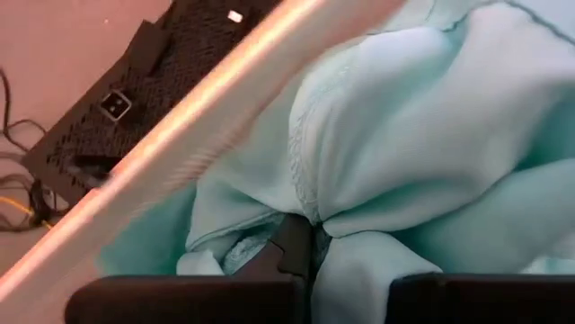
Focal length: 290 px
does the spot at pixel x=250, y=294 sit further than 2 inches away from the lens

No

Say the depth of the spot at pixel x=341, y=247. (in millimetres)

75 millimetres

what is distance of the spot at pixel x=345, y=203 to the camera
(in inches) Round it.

3 inches

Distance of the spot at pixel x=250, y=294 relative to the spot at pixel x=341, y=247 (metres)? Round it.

0.04 metres

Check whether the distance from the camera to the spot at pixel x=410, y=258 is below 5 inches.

Yes

